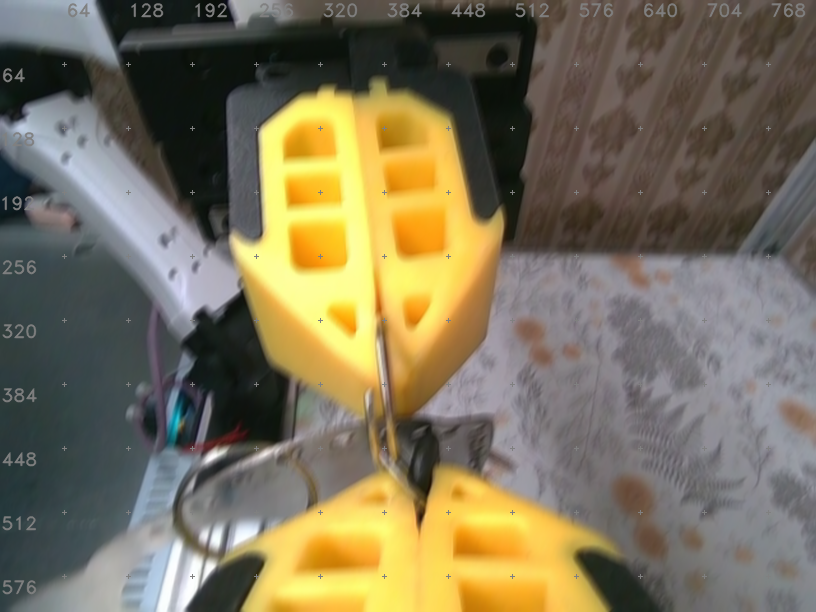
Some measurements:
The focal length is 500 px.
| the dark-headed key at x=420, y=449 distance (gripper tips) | 10 mm. |
